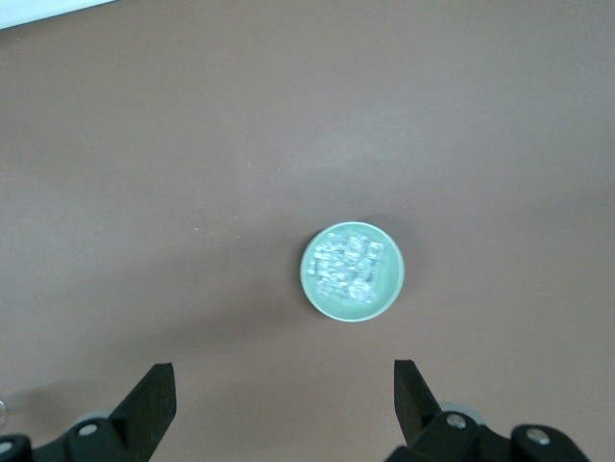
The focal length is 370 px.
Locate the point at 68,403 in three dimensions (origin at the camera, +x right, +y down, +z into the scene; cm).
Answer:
(-36.9, 26.1, 56.3)

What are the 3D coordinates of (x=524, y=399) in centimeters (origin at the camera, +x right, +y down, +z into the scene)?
(33.3, 25.9, 57.1)

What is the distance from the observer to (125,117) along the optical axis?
0.522m

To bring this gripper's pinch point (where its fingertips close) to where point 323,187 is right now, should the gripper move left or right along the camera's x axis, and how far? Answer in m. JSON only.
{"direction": "right", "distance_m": 0.030}

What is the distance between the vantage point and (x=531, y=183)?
53.8 cm

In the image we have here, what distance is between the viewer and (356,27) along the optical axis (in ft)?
1.687

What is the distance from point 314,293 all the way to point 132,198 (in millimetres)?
295

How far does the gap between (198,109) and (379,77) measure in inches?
10.17

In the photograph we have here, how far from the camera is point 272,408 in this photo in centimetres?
56.7

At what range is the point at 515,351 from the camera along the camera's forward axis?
563 mm

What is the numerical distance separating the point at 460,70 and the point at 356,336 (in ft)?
1.350

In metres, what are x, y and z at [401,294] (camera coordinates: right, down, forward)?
(0.136, 0.091, 0.552)

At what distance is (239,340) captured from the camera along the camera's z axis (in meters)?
0.556

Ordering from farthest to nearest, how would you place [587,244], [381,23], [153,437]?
[587,244] > [381,23] > [153,437]

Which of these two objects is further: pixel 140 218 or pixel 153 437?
pixel 140 218

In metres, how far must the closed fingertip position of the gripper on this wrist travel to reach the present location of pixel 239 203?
0.396

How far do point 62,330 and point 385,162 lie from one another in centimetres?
53.9

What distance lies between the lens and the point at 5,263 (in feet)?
1.771

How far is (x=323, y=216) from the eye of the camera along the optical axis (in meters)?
0.539

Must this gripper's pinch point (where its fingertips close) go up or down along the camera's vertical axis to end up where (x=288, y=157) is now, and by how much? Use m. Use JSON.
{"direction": "up", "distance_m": 0.167}

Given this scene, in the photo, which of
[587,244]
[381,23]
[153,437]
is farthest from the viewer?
[587,244]

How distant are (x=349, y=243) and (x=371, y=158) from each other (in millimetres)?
126

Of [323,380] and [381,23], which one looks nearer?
[381,23]

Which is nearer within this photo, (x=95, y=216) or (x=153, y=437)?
(x=153, y=437)

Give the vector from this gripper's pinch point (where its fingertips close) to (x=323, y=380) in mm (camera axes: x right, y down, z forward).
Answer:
(31, 165, 400)

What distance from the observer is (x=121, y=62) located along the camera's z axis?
0.515 meters

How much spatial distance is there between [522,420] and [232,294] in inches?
19.30
